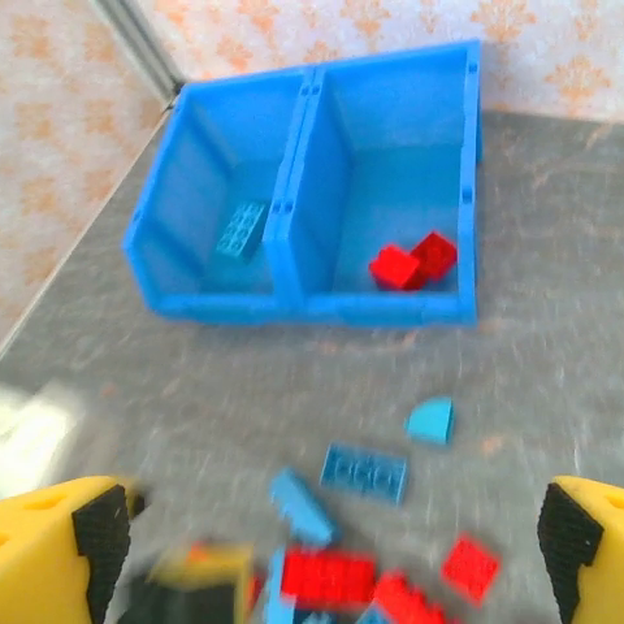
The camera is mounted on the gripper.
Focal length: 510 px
wrist-cam vertical offset from the gripper axis to the small red studded plastic brick at (469, 568)	239 millimetres down.
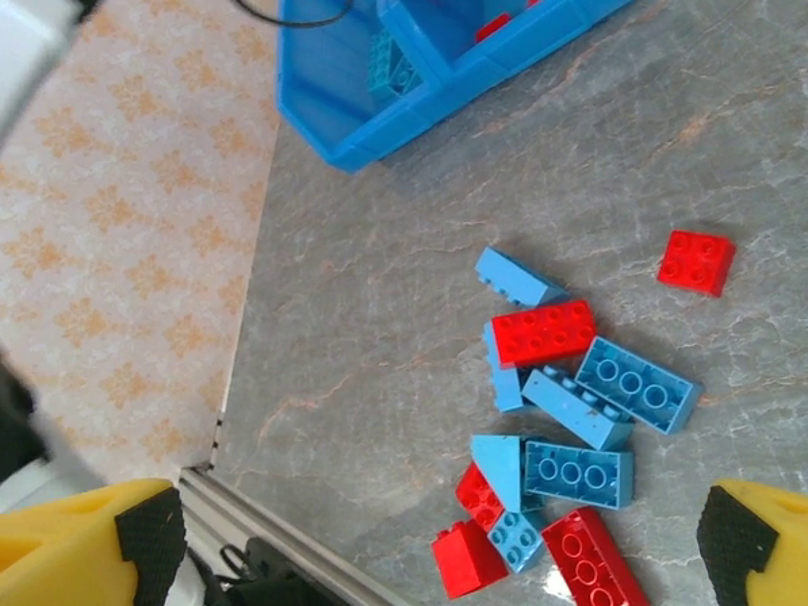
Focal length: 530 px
wrist-cam vertical offset from the gripper axis to the red lego at (612, 602)	206 millimetres down.
